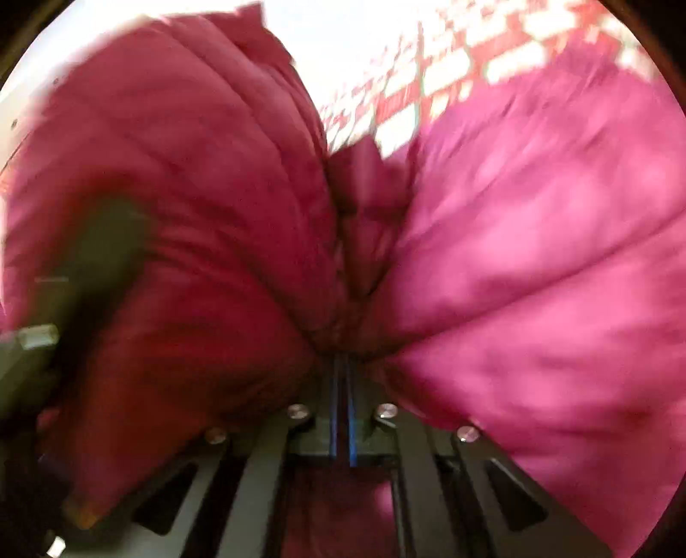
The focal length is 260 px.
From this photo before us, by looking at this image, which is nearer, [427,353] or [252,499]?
[252,499]

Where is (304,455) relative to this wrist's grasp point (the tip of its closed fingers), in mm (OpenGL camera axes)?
(-9, -5, 71)

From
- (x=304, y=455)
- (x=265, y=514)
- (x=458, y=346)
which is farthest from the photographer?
(x=458, y=346)

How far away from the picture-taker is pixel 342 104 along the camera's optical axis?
2.001 feet

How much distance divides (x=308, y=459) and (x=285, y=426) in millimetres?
11

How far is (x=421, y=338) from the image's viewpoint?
0.335ft

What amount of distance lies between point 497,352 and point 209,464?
0.089 m

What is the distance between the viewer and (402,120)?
25.0 cm

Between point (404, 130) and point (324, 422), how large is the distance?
0.915ft

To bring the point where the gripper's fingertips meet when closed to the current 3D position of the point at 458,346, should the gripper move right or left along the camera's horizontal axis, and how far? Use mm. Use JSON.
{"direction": "right", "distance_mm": 42}

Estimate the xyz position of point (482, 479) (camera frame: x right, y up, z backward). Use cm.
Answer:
(3.7, -4.6, -4.5)

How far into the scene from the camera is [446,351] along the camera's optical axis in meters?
0.087

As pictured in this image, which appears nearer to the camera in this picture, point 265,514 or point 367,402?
point 265,514

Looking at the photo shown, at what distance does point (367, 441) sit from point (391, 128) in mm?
315

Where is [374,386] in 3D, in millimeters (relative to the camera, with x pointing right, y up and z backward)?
(13, -31, -84)

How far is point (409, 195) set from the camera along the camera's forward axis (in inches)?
5.61

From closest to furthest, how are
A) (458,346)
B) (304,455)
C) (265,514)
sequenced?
(265,514) → (304,455) → (458,346)

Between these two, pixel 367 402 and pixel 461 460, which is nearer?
pixel 461 460

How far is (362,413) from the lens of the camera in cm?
7.2

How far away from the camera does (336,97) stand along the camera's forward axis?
775 millimetres

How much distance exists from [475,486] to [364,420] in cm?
3.8

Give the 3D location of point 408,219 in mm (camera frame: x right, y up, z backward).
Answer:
(40, 40, -135)

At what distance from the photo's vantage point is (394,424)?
0.211 ft

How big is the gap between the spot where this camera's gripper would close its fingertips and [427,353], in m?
0.051

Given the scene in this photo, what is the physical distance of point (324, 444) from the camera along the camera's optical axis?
61 mm
